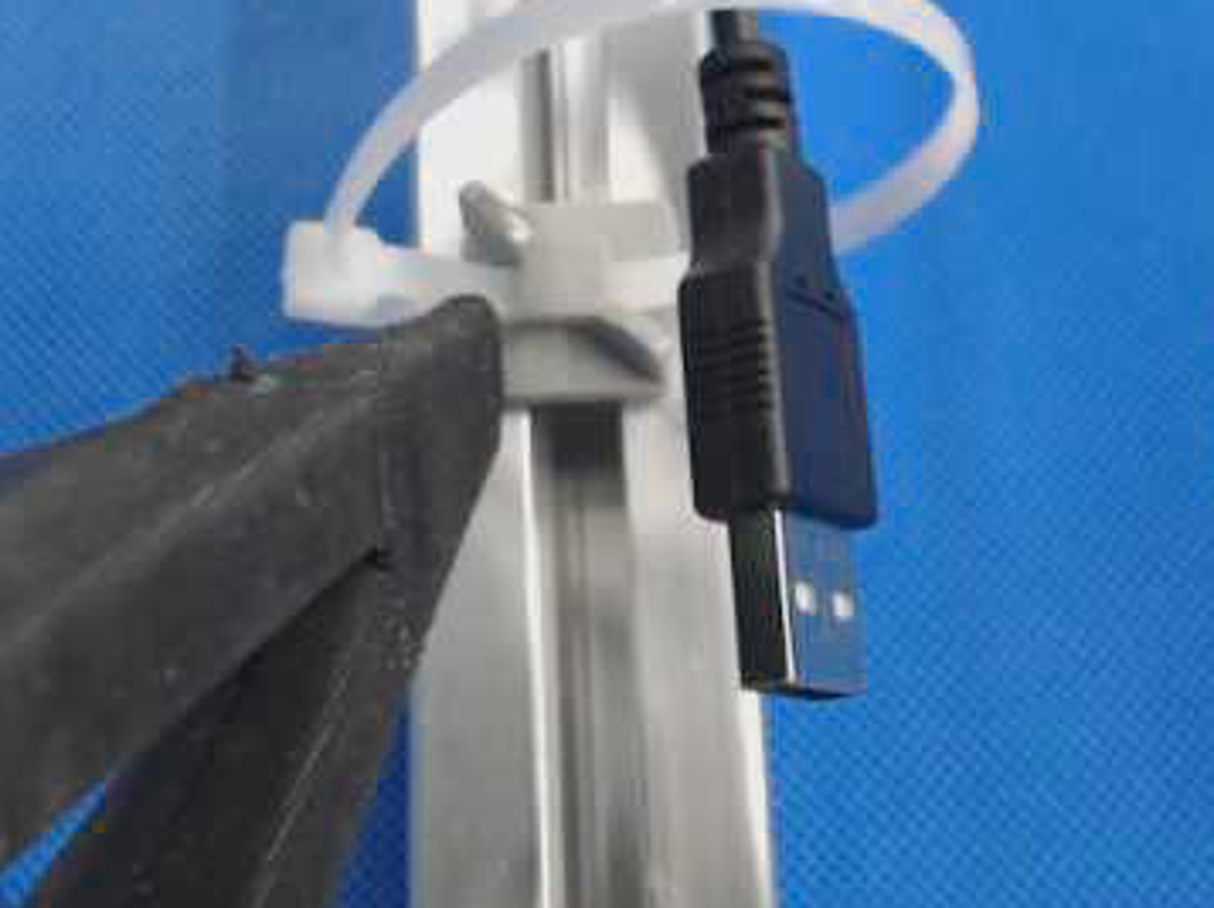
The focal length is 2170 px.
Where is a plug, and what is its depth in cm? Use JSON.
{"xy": [780, 443], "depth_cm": 14.6}
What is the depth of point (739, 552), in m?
0.148
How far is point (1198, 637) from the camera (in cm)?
21.8
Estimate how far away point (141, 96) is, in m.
0.242
